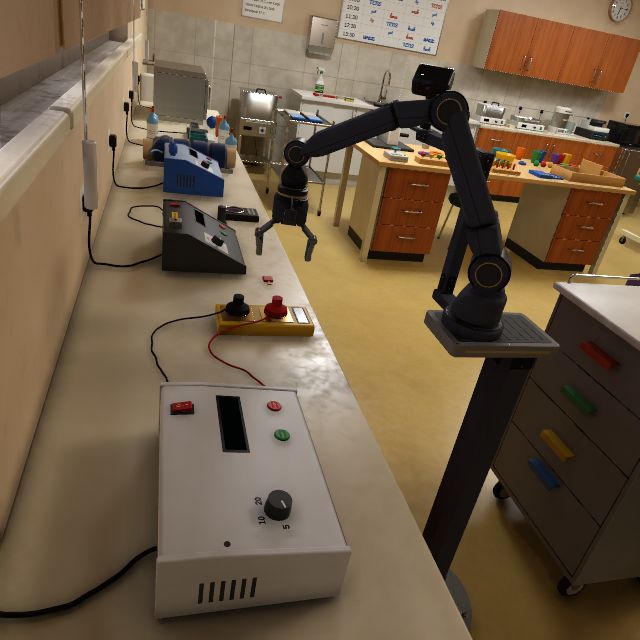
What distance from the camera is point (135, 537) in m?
0.71

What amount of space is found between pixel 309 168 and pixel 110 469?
4.94 m

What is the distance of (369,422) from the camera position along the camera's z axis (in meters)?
2.45

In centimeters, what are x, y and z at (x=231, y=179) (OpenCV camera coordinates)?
(-38.8, -61.6, 237.4)

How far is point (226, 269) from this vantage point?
1476 millimetres

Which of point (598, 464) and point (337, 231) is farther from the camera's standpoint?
point (337, 231)

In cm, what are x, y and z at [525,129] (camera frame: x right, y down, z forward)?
(249.1, -230.9, 656.6)

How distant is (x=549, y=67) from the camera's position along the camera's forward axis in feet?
21.02

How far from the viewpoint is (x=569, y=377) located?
1.72 metres

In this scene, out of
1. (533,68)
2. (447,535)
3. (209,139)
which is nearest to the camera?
(447,535)

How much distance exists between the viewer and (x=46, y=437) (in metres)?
0.85

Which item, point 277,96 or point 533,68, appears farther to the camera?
point 533,68

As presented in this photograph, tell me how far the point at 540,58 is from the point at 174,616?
718.2cm

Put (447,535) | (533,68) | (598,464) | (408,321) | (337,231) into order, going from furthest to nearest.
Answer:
(533,68), (337,231), (408,321), (598,464), (447,535)

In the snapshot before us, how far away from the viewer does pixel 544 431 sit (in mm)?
1781

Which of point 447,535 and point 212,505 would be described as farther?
point 447,535

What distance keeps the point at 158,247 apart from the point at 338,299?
2.06m

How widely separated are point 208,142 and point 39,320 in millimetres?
1959

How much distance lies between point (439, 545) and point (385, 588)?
86.3 centimetres

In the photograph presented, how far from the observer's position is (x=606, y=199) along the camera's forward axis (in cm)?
448.8

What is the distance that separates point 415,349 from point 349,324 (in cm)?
42.3

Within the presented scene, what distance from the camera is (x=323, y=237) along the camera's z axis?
4.58 m

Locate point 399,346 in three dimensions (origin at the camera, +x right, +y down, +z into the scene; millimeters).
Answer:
(458, 153, 3120)
